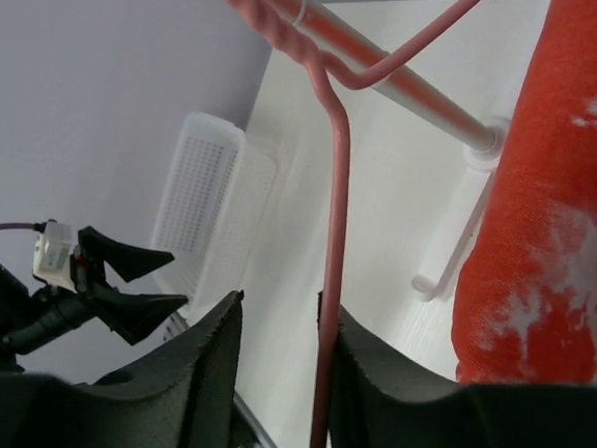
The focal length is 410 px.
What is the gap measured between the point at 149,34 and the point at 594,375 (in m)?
0.803

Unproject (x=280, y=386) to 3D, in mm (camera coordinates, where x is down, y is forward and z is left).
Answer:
(267, 659, 30)

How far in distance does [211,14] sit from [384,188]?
0.510 m

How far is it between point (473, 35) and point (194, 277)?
0.649m

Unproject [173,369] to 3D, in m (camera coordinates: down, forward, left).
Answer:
(0.027, 0.075, 0.024)

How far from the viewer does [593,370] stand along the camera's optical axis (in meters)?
0.155

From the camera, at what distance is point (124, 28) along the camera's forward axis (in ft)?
2.323

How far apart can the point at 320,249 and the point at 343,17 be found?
37.6 cm

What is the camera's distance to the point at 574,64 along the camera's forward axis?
18.1cm

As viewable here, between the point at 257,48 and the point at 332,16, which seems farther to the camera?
the point at 257,48

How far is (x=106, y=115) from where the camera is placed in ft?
2.429

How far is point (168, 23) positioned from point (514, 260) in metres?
0.772

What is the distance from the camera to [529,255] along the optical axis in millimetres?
160

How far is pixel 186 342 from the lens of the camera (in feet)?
0.303

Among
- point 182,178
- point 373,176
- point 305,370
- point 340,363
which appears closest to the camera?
point 340,363

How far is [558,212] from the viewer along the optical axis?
0.162 m

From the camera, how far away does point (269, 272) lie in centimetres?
71.6

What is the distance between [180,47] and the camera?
30.53 inches

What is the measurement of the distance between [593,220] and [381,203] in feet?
1.312

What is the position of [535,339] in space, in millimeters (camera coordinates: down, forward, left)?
(44, 153, -89)

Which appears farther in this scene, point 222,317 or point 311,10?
point 311,10

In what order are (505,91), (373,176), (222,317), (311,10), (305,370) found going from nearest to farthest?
(222,317), (311,10), (505,91), (373,176), (305,370)

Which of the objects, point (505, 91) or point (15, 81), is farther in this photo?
point (15, 81)
